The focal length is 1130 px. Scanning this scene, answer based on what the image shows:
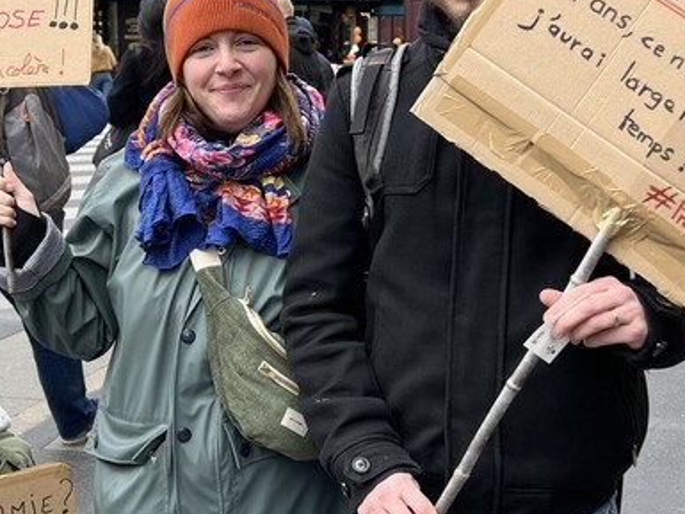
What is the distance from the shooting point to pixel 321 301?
74.8 inches

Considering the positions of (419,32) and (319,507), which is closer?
(419,32)

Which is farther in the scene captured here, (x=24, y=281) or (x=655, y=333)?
(x=24, y=281)

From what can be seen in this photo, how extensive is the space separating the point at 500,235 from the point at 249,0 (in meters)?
0.75

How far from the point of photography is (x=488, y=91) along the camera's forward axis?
166cm

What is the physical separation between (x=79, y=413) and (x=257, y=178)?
9.83ft

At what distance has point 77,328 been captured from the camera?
7.58ft

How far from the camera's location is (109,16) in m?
32.9

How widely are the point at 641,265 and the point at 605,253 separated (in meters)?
0.09

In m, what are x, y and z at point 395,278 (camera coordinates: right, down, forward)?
(0.09, 0.03, 1.84)

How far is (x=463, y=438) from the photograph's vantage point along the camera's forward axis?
5.88 ft

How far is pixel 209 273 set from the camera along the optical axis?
6.88 ft

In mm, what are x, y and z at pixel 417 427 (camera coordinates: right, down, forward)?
(120, 276, 1832)

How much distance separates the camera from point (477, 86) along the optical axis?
5.45ft

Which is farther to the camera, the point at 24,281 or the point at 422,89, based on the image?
the point at 24,281

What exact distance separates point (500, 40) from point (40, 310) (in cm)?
112

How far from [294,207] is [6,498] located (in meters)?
0.76

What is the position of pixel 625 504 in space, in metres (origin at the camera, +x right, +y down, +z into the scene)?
(1.04, 0.91, 4.19)

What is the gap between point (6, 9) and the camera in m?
2.37

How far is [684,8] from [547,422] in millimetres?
656

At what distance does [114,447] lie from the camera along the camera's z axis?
224cm
